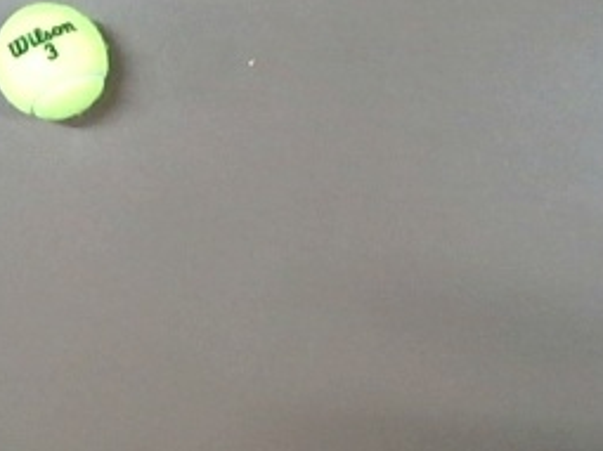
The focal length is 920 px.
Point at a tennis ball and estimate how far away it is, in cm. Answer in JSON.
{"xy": [50, 55], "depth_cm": 53.3}
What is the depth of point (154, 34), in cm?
58.7
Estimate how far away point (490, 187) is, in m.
0.597
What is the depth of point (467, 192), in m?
0.597
